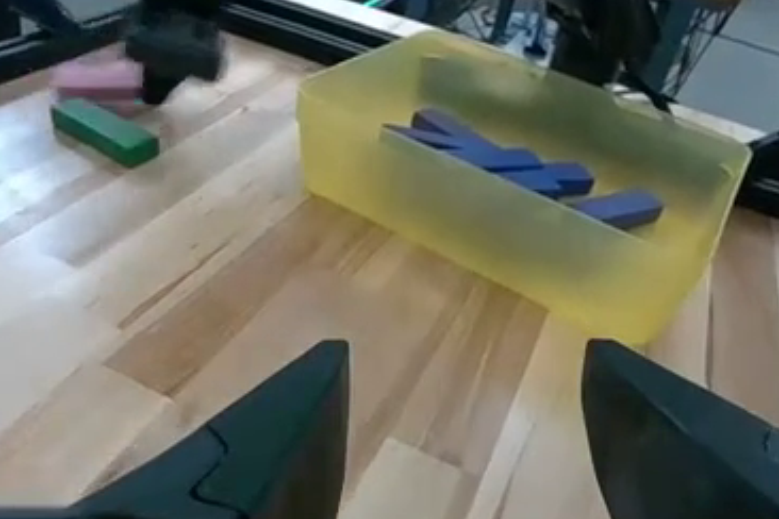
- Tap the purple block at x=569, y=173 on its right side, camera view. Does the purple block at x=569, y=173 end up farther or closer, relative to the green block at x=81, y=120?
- Closer
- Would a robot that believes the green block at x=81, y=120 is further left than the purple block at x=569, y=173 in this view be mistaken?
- No
